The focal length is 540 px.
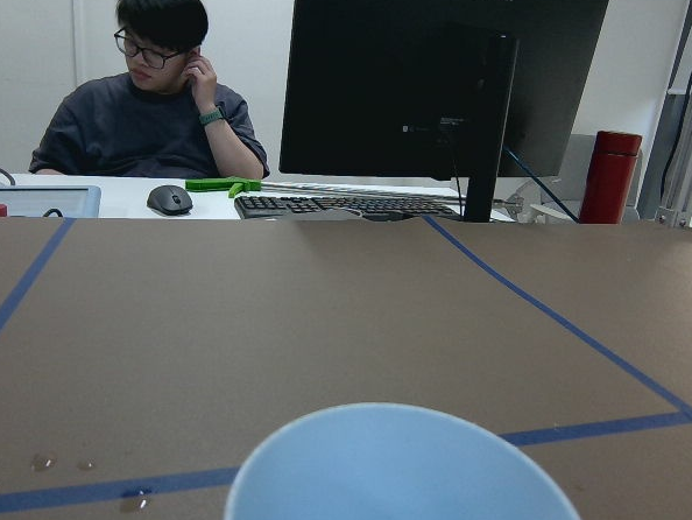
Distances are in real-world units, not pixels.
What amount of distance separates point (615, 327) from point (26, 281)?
1.527 ft

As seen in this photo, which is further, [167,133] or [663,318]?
[167,133]

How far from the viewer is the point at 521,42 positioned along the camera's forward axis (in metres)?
0.78

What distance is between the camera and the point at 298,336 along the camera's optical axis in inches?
14.55

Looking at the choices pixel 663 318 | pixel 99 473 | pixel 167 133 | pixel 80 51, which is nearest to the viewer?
pixel 99 473

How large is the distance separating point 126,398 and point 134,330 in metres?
0.08

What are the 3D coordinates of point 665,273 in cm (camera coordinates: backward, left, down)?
(-57.3, -34.2, 1.4)

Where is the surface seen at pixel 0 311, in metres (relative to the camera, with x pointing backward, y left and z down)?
(-0.367, 0.236, 0.035)

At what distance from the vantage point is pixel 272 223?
2.011 feet

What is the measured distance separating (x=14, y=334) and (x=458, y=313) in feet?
1.02

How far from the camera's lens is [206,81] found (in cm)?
121.7

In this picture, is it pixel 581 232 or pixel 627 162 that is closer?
pixel 581 232

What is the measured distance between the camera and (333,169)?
0.73 m

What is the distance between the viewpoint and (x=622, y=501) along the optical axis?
247 mm

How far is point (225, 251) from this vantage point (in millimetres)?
514

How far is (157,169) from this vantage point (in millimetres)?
1268

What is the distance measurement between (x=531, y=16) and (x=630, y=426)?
0.65 meters

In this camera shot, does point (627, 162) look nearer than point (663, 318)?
No

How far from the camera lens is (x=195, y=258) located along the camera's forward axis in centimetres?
49.1

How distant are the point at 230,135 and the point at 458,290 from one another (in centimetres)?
93.2

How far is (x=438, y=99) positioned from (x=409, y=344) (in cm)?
48.4

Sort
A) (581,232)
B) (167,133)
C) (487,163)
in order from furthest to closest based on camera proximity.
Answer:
(167,133) → (487,163) → (581,232)

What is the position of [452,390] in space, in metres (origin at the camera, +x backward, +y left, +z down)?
(-0.322, -0.064, 0.078)
